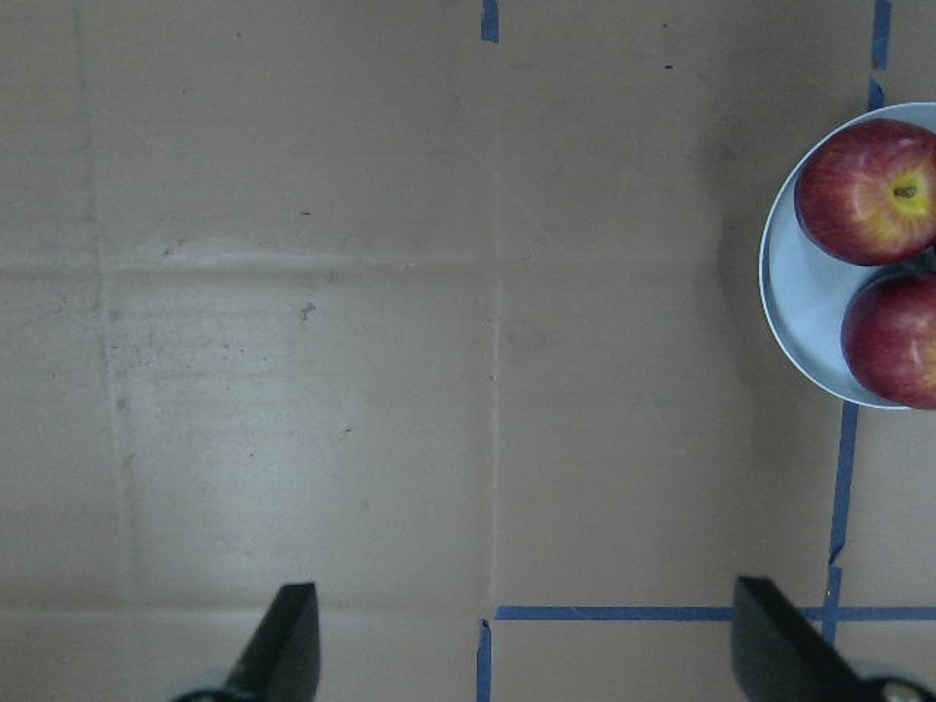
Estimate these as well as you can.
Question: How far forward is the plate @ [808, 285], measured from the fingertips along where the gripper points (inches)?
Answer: About 10.4 in.

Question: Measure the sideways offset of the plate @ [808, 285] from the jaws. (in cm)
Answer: Roughly 19.5 cm to the right.

